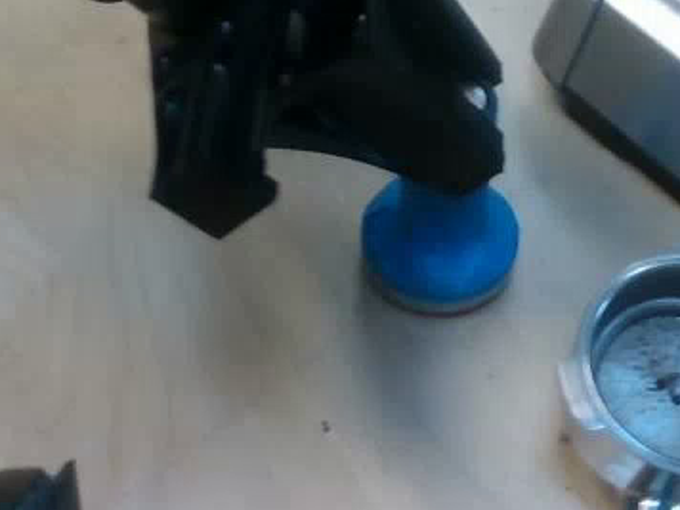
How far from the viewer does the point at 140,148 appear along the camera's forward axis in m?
0.408

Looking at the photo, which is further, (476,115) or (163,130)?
(476,115)

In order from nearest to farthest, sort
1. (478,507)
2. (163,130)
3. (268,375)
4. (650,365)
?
(163,130) → (650,365) → (478,507) → (268,375)

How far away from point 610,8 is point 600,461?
15.5 cm

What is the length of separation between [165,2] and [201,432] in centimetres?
14.4

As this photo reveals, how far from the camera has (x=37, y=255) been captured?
0.383m

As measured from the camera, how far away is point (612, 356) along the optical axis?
310mm

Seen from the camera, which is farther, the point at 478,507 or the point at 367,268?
the point at 367,268

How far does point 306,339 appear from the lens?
1.200 feet

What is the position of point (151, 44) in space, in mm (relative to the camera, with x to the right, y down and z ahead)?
(-45, -50, 280)

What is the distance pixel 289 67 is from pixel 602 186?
168mm

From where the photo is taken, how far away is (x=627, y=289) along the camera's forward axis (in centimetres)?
30.2

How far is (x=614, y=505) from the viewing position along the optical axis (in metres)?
0.337

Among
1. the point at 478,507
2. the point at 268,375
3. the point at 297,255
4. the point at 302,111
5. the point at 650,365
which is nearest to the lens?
the point at 302,111

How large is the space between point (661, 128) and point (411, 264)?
9.6 centimetres

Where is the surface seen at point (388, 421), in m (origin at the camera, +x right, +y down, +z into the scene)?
(0.015, 0.050, 0.350)

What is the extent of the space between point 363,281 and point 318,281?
0.049ft

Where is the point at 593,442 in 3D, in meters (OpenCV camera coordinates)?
(0.064, 0.047, 0.293)

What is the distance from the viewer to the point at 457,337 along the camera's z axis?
1.203 ft

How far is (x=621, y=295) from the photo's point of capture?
30.2 cm

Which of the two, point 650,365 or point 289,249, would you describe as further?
point 289,249

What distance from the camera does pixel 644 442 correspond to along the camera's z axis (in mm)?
301

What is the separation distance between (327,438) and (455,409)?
0.040 metres
